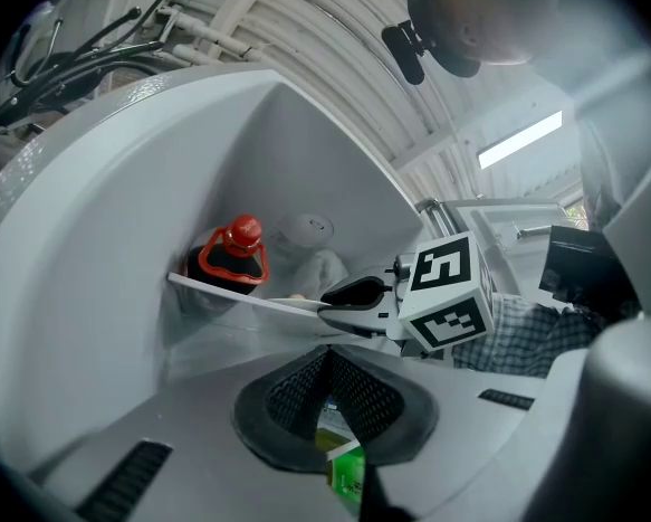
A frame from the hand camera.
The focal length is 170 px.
real distance the spot at (217, 182) to the spot at (197, 136) (meters) ... 0.150
lens-to-spot at (415, 126) distance (meters) ... 1.281
depth of the spot at (335, 228) (meters) ... 0.386
the spot at (463, 253) distance from lens (meters) ... 0.113
d(the spot at (276, 225), the spot at (415, 126)) (meters) ... 1.848
depth to the spot at (276, 225) (meters) ... 0.374
